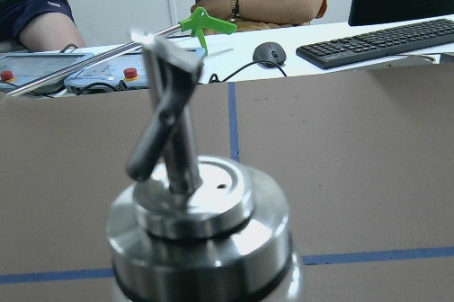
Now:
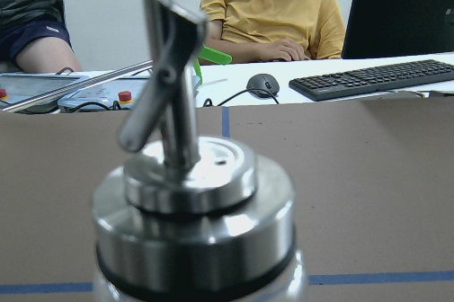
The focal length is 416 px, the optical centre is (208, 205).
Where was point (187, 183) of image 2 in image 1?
[191, 211]
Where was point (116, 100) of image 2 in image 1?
[122, 78]
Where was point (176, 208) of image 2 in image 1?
[182, 234]
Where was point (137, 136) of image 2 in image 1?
[143, 167]
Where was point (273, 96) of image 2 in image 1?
[280, 66]
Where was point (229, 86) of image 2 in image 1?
[235, 57]
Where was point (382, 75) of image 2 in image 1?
[392, 38]
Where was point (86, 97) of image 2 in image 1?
[92, 75]
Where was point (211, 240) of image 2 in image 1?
[216, 263]
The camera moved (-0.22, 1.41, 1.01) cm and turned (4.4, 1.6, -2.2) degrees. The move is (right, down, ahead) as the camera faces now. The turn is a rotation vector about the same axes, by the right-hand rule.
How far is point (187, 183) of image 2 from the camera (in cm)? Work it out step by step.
Match in image 1: (191, 211)
Lens distortion: small
With the camera's turn undone = (191, 211) rotated by (-4.4, -1.6, 2.2) degrees = (178, 242)
Shift in y = 242 - 183 = 59 px
Pixels from centre = 242 - 205 = 37 px
Depth = (focal length * move down - pixels from centre * move ahead) / shift = (416 * 1.41 - 37 * 1.01) / 59 = (586.56 - 37.37) / 59 = 549.19 / 59 = 9.3 cm
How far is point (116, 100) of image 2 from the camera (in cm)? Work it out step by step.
Match in image 1: (122, 78)
Lens distortion: small
With the camera's turn undone = (122, 78) rotated by (-4.4, -1.6, 2.2) degrees = (116, 108)
Shift in y = 108 - 100 = 8 px, too small to triangulate
Depth by eye ≈ 92.0 cm
